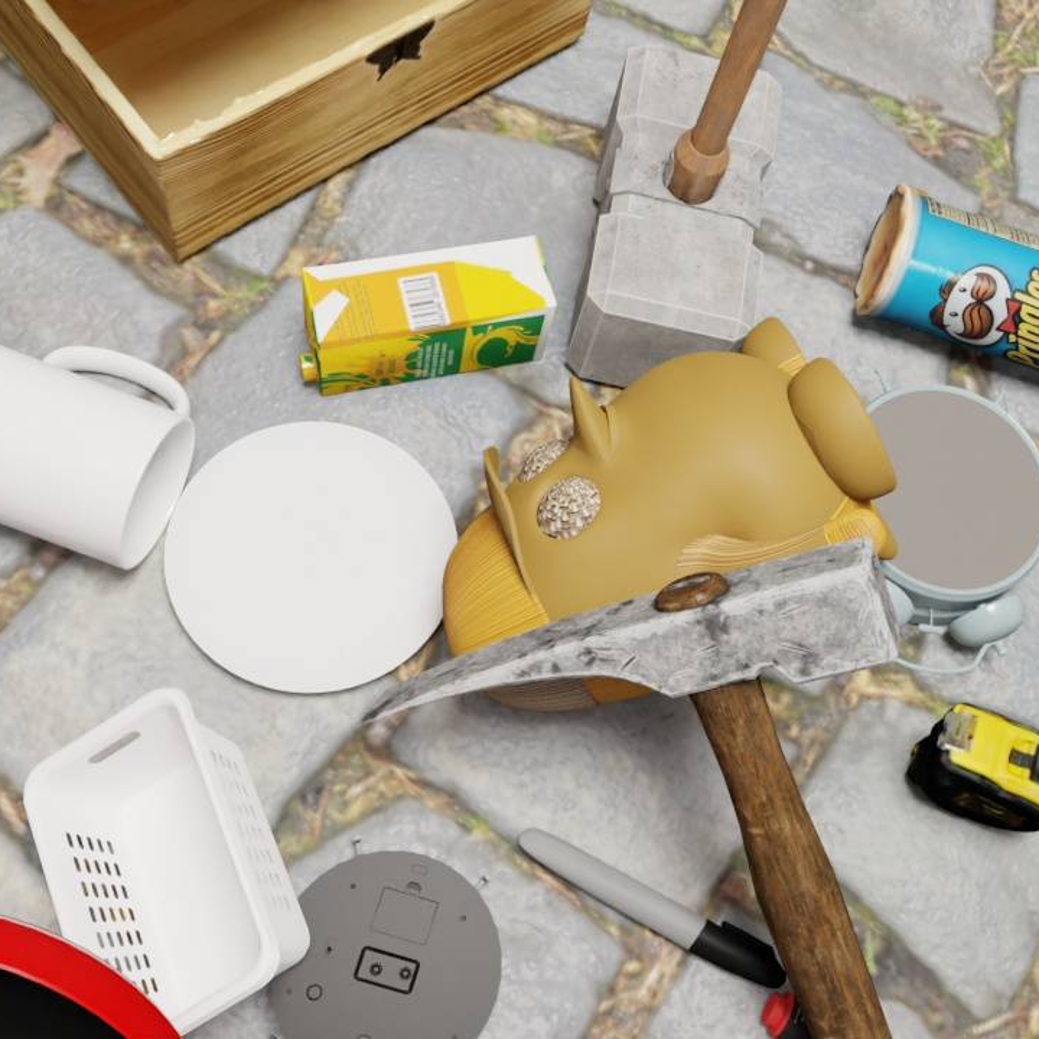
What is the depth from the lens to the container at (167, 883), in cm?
53.5
